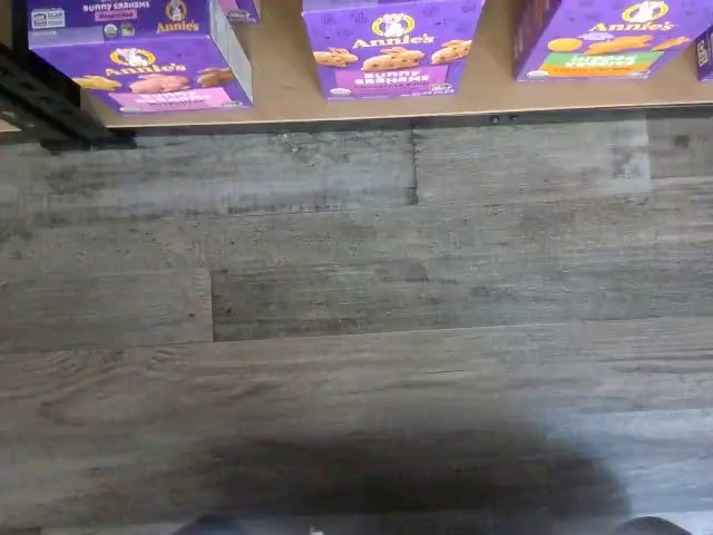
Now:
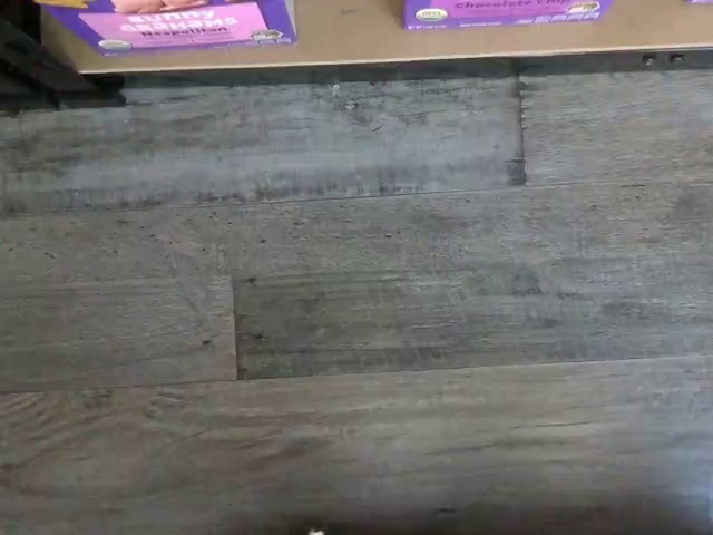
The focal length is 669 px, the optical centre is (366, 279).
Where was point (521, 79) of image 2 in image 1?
[414, 131]
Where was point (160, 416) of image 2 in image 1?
[158, 367]
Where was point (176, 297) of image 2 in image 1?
[170, 282]
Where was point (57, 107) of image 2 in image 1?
[88, 149]
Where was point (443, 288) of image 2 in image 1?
[360, 276]
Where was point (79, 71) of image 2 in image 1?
[106, 126]
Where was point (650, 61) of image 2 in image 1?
[495, 120]
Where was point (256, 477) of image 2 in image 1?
[226, 411]
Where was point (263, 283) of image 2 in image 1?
[232, 273]
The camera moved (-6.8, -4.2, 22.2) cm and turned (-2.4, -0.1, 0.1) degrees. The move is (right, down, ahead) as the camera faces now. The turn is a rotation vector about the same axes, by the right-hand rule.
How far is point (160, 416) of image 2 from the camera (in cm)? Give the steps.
Same point in image 1: (158, 367)
Lens distortion: small
Corrected for the turn = (158, 367) rotated by (2.4, 0.1, -0.1) degrees = (160, 339)
Disparity in y = 339 - 416 = -77 px
Pixels from centre = 339 - 279 = 60 px
Depth = (focal length × move down - pixels from centre × move ahead) / disparity = (669 × (-4.2) - 60 × 22.2) / (-77) = (-2809.8 - 1332) / (-77) = -4141.8 / (-77) = 53.8 cm
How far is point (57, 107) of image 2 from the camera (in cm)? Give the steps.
Same point in image 1: (88, 149)
Lens distortion: small
Corrected for the turn = (88, 149) rotated by (2.4, 0.1, -0.1) degrees = (87, 120)
Disparity in x = 87 - 57 = 30 px
Pixels from centre = 87 - 366 = -279 px
Depth = (focal length × move right - pixels from centre × move ahead) / disparity = (669 × (-6.8) - (-279) × 22.2) / 30 = (-4549.2 - (-6193.8)) / 30 = 1644.6 / 30 = 54.8 cm
